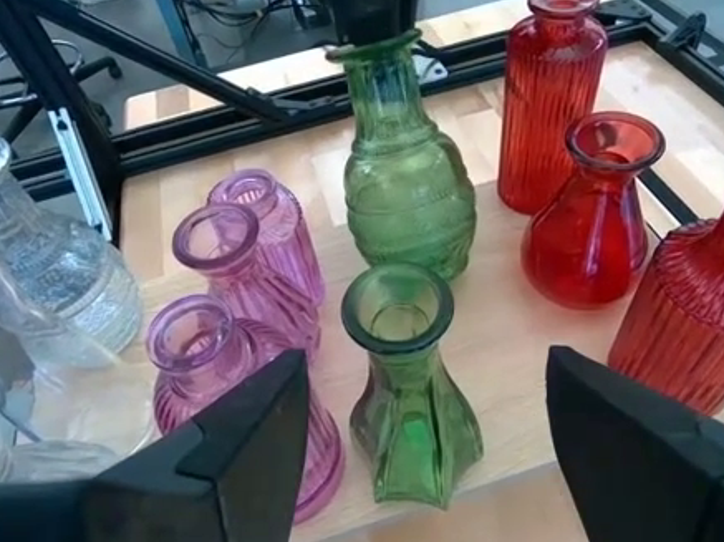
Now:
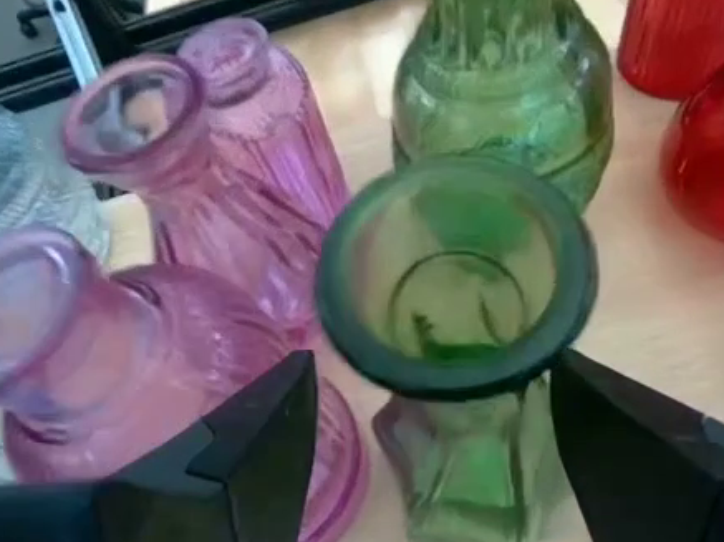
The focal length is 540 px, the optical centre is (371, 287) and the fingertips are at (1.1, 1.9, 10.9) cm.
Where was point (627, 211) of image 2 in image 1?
[506, 287]
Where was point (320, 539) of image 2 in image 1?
[315, 501]
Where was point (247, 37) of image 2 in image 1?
[261, 181]
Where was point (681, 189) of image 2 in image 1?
[534, 273]
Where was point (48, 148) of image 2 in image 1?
[109, 247]
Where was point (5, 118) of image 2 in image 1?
[87, 229]
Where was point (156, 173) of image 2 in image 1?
[228, 269]
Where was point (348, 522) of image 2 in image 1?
[333, 492]
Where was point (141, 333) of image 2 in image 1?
[246, 351]
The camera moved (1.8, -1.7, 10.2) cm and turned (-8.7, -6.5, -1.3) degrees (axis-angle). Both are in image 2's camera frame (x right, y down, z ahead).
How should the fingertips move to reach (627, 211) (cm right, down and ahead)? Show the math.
Match in image 1: (506, 287)
Lens distortion: small
With the camera's turn undone = (506, 287) rotated by (8.7, 6.5, 1.3) degrees = (576, 207)
Disparity in x = 576 - 627 = -51 px
Pixels from centre = 576 - 371 = 205 px
Depth = (focal length · move right - pixels from centre · move ahead) / disparity = (540 · 1.8 - 205 · 10.2) / (-51) = (972 - 2091) / (-51) = -1119 / (-51) = 21.9 cm
Right of the camera = (x - centre x) · depth / focal length = (627 - 371) · 21.9 / 540 = 10.4 cm
Down from the camera = (y - centre y) · depth / focal length = (211 - 287) · 21.9 / 540 = -3.1 cm
From the fingertips = (right, down, depth) - fingertips = (10.4, -3.1, 21.9) - (1.1, 1.9, 10.9) = (9.3, -5.0, 11.0) cm
Between the fingers? no
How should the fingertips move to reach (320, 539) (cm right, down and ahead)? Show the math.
Match in image 1: (315, 501)
Lens distortion: small
With the camera's turn undone = (315, 501) rotated by (8.7, 6.5, 1.3) degrees = (374, 409)
Disparity in y = 409 - 539 = -130 px
Pixels from centre = 409 - 287 = 122 px
Depth = (focal length · move down - pixels from centre · move ahead) / disparity = (540 · (-1.7) - 122 · 10.2) / (-130) = (-918 - 1244.4) / (-130) = -2162.4 / (-130) = 16.6 cm
Right of the camera = (x - centre x) · depth / focal length = (320 - 371) · 16.6 / 540 = -1.6 cm
Down from the camera = (y - centre y) · depth / focal length = (539 - 287) · 16.6 / 540 = 7.7 cm
From the fingertips = (right, down, depth) - fingertips = (-1.6, 7.7, 16.6) - (1.1, 1.9, 10.9) = (-2.7, 5.8, 5.7) cm
Between the fingers? no
